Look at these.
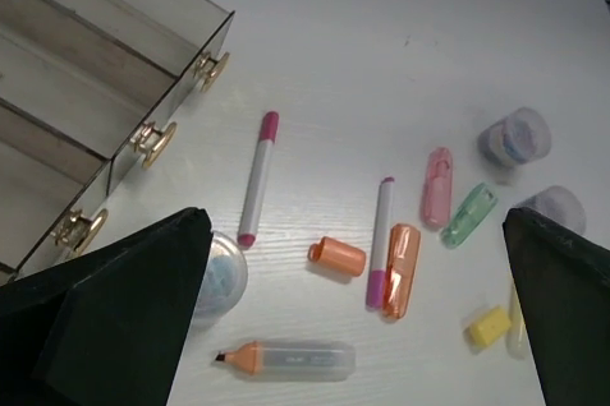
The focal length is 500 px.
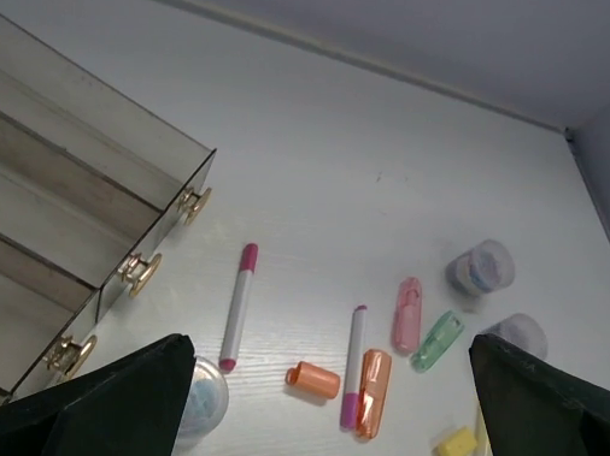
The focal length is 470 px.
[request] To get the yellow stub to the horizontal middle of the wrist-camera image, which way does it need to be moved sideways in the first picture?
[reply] Left.
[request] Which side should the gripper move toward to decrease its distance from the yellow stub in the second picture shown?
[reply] Right.
